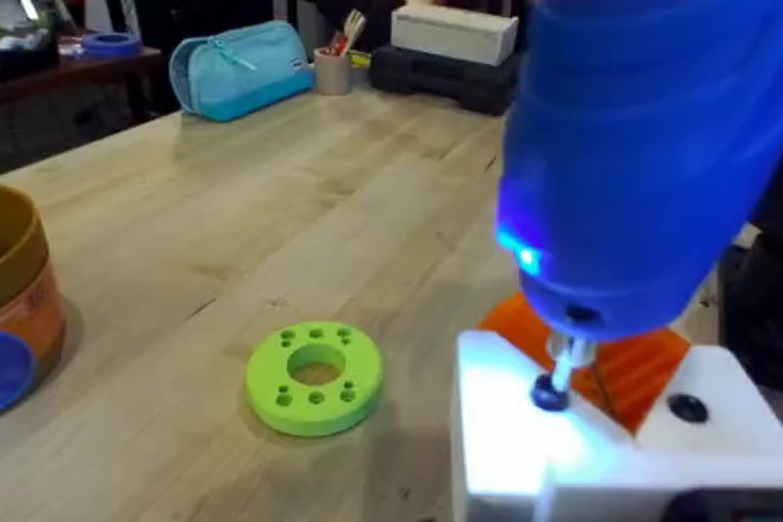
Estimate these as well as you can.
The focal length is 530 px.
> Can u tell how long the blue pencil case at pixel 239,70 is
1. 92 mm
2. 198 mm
2.
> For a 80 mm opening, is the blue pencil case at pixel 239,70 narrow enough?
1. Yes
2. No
2.
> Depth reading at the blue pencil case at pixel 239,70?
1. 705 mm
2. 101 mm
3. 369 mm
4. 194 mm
1.
